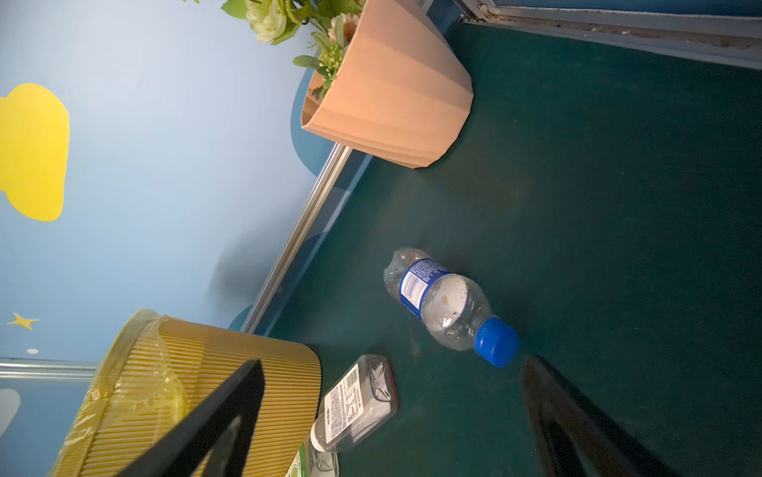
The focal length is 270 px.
<question>Forward gap along the gripper's pointing direction between gripper tips and the blue cap at (496, 345), in centimeters? Round it. Don't use digits.</question>
<answer>eight centimetres</answer>
<question>Would the gripper still be short of the blue label at (427, 270) after advancing 38 centimetres in the direction it points?</question>
<answer>no</answer>
<question>In this wrist-cam shot, is the blue cap at (496, 345) on the left or the right side of the fingers?</question>
<answer>right</answer>
<question>Is the blue label at (427, 270) within 4.3 centimetres of the gripper's line of approach?</question>
<answer>no</answer>
